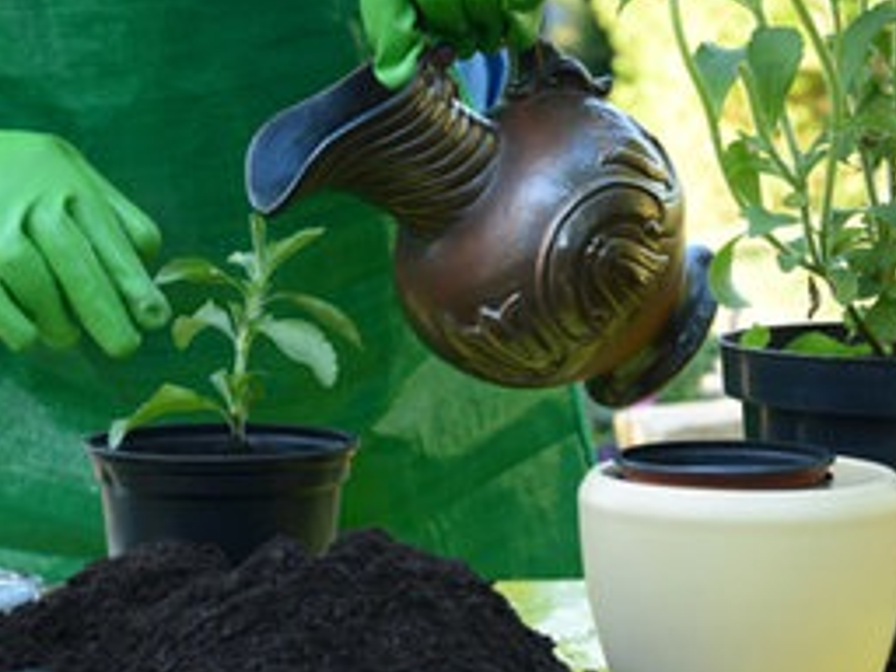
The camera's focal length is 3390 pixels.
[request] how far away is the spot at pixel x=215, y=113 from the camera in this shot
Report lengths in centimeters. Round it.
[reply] approximately 204cm
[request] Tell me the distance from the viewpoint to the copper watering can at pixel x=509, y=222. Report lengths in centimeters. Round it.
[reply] approximately 162cm
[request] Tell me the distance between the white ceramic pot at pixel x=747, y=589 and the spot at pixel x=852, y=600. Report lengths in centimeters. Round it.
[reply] approximately 5cm
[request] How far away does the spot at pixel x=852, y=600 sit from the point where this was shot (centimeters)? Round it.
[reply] approximately 152cm
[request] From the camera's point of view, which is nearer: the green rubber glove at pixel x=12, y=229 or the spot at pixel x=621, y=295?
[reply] the spot at pixel x=621, y=295
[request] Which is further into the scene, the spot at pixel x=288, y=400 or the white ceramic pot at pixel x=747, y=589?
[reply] the spot at pixel x=288, y=400
